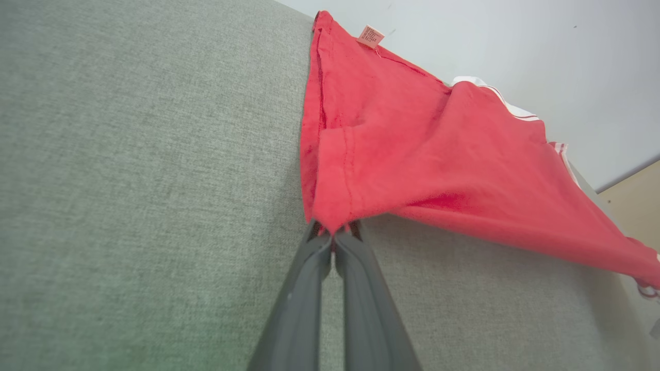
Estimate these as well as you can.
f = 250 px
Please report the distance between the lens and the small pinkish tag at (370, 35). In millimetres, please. around 317 millimetres
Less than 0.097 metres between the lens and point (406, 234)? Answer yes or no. no
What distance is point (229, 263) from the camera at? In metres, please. around 0.114 metres
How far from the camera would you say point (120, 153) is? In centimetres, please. around 11.5 centimetres
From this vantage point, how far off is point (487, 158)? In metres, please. around 0.256 metres
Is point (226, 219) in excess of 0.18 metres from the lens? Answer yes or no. no
